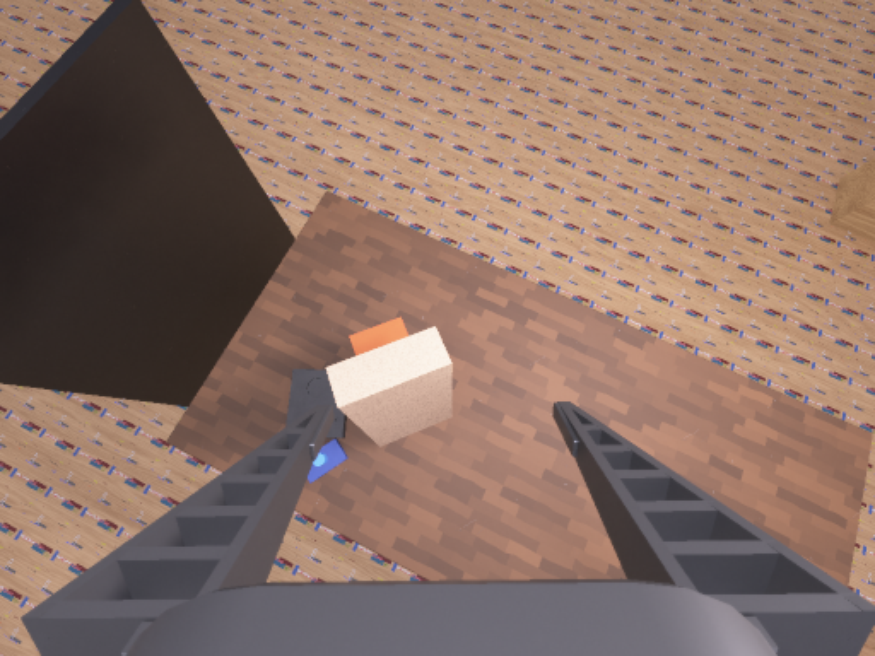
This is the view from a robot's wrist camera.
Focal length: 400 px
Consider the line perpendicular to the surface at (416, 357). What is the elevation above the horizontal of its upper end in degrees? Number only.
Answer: 79
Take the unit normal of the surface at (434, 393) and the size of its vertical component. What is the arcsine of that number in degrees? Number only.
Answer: 11
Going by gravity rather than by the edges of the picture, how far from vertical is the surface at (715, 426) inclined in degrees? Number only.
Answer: 90
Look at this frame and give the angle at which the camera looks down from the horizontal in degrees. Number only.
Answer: 75
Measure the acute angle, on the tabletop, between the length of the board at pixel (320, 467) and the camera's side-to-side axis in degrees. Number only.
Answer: 34
